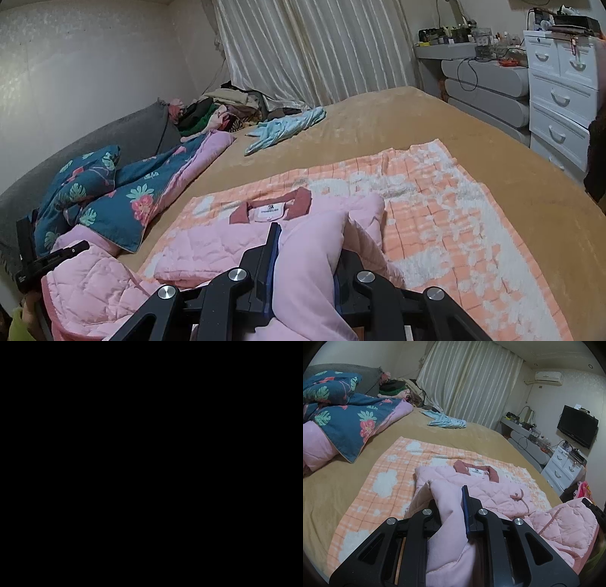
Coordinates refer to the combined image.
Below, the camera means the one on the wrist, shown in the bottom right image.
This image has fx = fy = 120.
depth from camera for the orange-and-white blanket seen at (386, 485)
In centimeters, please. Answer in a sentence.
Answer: The camera is separated from the orange-and-white blanket seen at (386, 485) by 37.2 centimeters.
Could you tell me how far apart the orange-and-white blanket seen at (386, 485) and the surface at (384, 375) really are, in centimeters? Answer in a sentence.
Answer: The direct distance between the orange-and-white blanket seen at (386, 485) and the surface at (384, 375) works out to 198.2 centimeters.
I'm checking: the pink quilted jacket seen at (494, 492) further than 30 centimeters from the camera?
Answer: Yes.
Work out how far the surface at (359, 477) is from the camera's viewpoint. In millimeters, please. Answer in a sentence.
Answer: From the lens, the surface at (359, 477) is about 345 millimeters away.
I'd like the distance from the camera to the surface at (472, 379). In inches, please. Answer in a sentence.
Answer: The estimated depth of the surface at (472, 379) from the camera is 85.6 inches.
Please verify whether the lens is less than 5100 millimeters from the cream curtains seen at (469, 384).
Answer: Yes.
